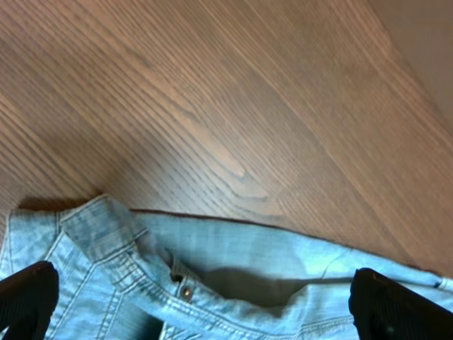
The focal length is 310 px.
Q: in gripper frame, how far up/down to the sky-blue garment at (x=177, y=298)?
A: down by 15.4 cm
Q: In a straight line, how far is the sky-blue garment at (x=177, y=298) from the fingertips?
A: 20.1 cm
